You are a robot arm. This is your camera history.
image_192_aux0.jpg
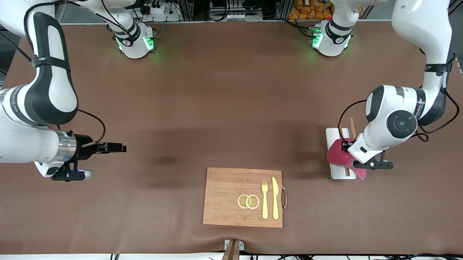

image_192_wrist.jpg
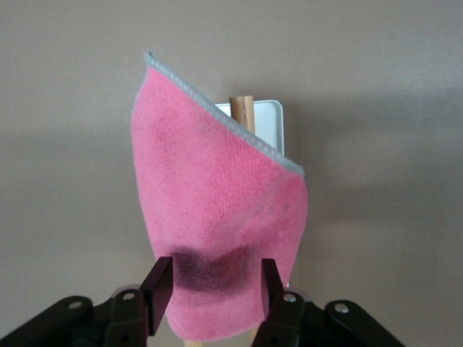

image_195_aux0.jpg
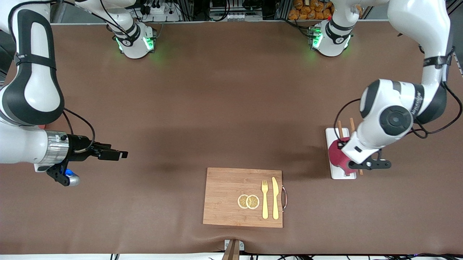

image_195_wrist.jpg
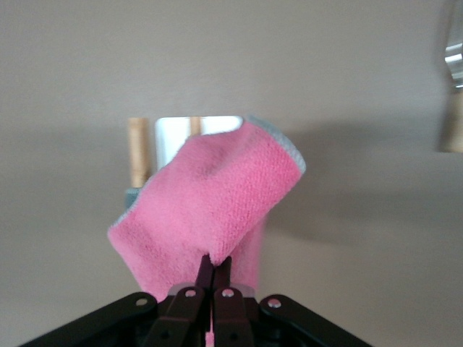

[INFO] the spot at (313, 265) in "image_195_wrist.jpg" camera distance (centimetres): 34.5
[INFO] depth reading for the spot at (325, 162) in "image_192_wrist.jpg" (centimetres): 26.7
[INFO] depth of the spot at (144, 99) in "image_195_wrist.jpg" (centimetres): 33.9
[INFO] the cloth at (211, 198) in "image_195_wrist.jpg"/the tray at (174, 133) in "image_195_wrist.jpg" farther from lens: tray
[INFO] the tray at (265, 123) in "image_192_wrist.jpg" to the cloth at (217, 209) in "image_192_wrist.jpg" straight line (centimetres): 13.9
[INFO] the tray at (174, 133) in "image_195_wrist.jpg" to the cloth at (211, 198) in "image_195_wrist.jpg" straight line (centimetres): 19.8
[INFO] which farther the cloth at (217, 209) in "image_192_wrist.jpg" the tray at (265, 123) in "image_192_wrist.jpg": tray
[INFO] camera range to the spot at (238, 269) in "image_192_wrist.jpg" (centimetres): 16.4
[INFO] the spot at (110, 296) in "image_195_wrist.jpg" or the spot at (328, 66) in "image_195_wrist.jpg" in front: spot at (328, 66) in "image_195_wrist.jpg"
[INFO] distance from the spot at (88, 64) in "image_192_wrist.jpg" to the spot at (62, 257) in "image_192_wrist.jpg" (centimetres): 22.5
